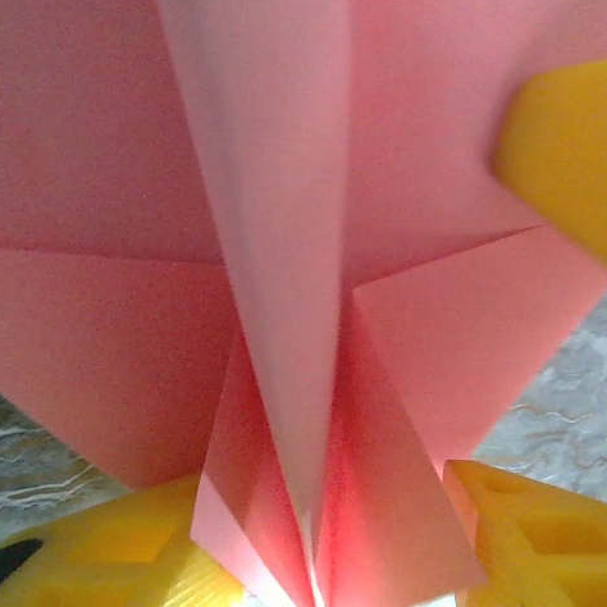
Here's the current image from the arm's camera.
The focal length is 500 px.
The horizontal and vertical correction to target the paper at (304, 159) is 0.3 inches to the left and 2.3 inches up.
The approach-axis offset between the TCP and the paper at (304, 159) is 0.5 inches.
